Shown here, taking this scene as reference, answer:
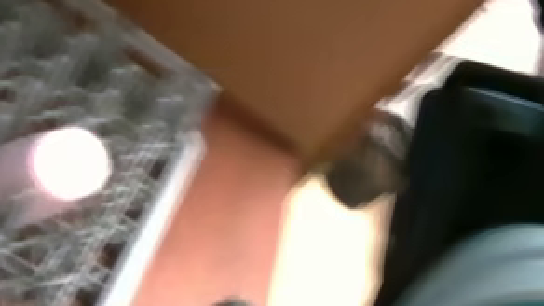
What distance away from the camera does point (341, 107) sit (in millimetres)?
827

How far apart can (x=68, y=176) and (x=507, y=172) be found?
0.402 meters

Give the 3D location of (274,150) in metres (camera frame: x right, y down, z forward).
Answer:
(0.006, -0.003, 0.873)

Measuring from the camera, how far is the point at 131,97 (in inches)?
27.39

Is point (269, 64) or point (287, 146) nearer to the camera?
point (269, 64)

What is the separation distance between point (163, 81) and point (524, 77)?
578mm

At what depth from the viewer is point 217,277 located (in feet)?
2.133

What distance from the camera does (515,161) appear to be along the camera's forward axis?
6.13 inches

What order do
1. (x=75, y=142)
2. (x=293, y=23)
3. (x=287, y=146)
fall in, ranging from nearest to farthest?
1. (x=75, y=142)
2. (x=293, y=23)
3. (x=287, y=146)

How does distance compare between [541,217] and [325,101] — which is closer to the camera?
[541,217]

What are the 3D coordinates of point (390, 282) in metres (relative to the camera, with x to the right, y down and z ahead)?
(0.033, 0.036, 0.167)

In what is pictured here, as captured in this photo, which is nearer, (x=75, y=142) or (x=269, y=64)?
(x=75, y=142)

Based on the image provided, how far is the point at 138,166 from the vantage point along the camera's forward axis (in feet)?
2.158

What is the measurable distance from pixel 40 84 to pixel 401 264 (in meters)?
0.542

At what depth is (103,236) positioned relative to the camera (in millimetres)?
576

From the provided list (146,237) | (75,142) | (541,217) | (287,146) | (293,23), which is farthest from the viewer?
(287,146)

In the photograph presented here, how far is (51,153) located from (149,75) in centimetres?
23.6

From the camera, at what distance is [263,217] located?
76.3cm

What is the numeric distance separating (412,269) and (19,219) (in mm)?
441

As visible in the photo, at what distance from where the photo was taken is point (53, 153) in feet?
1.589

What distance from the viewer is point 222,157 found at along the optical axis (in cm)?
79.2

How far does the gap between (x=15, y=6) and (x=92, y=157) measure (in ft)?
0.826

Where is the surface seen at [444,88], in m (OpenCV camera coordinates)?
(0.047, -0.018, 0.163)
